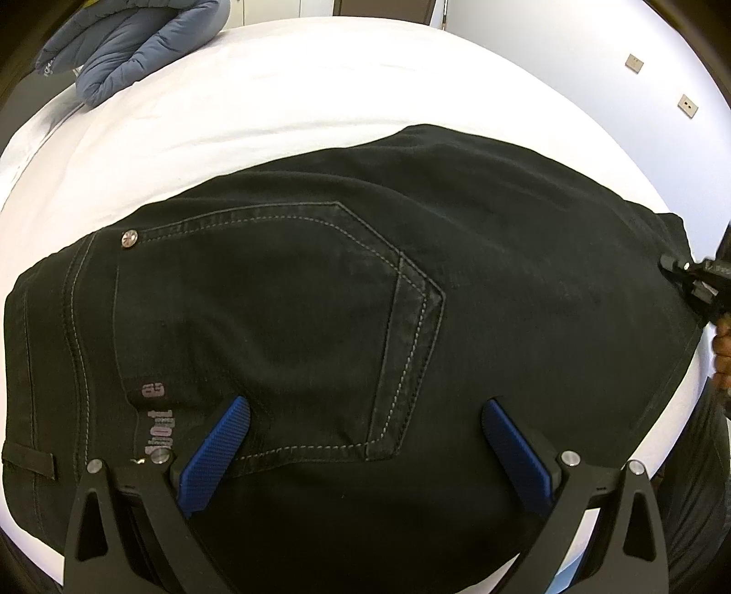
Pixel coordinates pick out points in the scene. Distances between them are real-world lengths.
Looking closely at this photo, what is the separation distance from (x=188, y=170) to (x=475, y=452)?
24.4cm

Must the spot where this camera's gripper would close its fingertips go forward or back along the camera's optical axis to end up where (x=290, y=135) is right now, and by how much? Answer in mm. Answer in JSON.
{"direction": "forward", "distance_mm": 49}

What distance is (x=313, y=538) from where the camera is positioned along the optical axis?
0.273 feet

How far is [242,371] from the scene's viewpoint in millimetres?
107

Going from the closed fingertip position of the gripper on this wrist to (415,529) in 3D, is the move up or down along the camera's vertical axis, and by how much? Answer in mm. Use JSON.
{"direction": "down", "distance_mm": 51}

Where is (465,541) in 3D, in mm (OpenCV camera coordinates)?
(40, 94, 83)

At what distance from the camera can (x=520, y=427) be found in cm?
8.5

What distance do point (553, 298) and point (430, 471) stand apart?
10.6 centimetres

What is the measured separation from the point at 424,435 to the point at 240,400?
0.074m

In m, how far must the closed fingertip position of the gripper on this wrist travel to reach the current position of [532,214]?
0.139

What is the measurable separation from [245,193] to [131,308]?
3.42 inches

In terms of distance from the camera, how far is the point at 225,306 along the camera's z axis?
11.5 centimetres

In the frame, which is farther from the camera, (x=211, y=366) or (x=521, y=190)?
(x=521, y=190)

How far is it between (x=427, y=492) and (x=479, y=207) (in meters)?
0.144

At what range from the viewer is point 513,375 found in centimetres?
11.4

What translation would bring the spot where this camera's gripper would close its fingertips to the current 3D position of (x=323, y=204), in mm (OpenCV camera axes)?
(-21, -89, 1)

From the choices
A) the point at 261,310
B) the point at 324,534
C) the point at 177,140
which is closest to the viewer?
the point at 324,534

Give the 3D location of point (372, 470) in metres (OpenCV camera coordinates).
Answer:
(0.002, 0.062, 0.099)

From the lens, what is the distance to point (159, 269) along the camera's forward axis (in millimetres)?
116

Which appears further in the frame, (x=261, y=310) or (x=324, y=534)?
(x=261, y=310)

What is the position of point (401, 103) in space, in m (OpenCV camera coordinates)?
(0.034, -0.212, 0.226)

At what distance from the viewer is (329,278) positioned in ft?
0.397

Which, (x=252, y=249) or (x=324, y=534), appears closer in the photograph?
(x=324, y=534)

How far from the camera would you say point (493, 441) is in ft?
0.324

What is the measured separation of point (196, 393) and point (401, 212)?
127mm

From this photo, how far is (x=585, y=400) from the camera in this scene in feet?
0.367

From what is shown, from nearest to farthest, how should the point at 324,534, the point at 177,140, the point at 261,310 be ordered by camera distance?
the point at 324,534 < the point at 261,310 < the point at 177,140
